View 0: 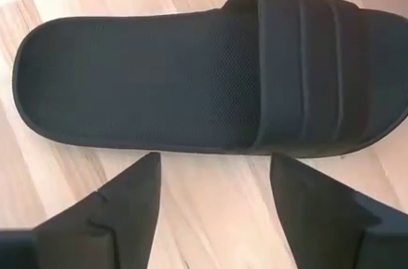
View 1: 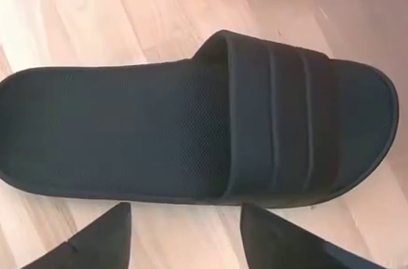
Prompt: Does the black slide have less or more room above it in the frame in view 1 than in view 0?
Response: more

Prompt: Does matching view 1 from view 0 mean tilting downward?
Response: no

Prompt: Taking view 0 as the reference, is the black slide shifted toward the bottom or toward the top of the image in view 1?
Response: toward the bottom

